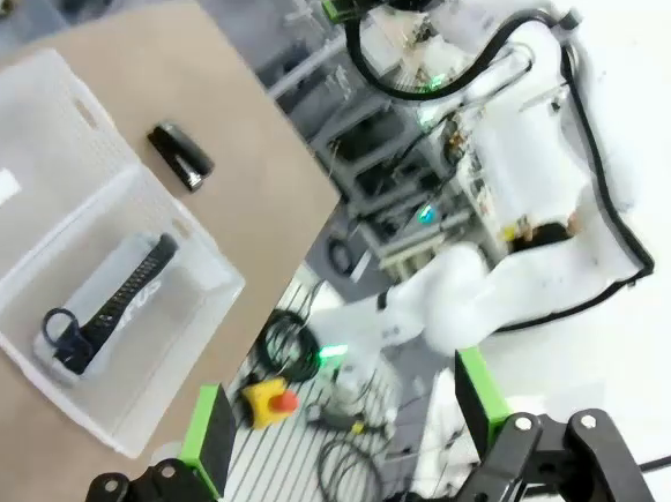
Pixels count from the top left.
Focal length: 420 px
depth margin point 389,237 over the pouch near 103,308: 2.6 metres
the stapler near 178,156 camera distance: 0.6 metres
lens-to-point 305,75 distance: 2.3 metres
